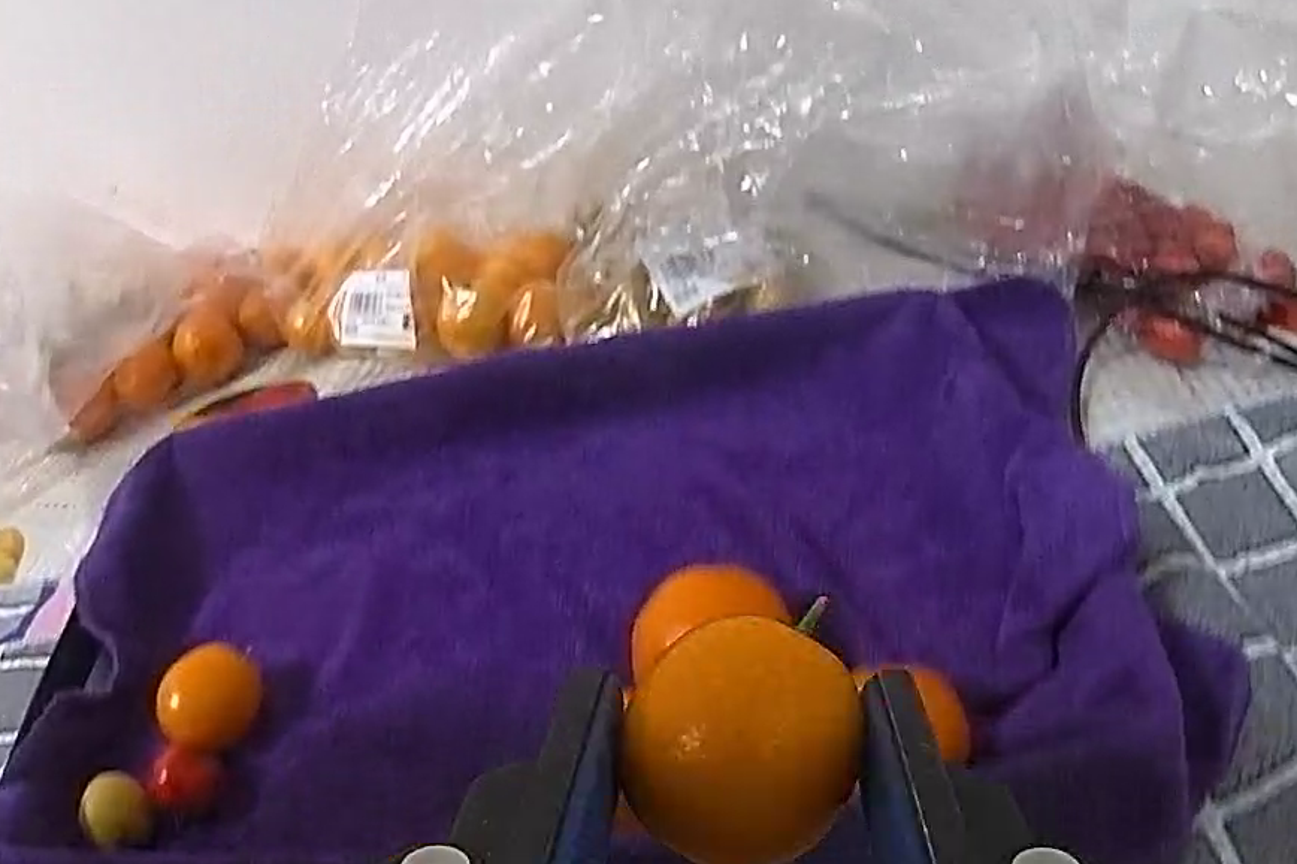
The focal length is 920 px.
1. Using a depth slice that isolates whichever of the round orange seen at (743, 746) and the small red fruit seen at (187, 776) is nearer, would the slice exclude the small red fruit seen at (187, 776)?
Yes
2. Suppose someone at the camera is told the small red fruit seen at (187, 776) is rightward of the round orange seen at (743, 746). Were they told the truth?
No
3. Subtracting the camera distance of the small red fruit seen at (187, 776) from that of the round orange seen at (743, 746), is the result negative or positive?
Negative
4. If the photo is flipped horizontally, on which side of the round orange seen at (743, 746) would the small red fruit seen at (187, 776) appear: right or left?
Right
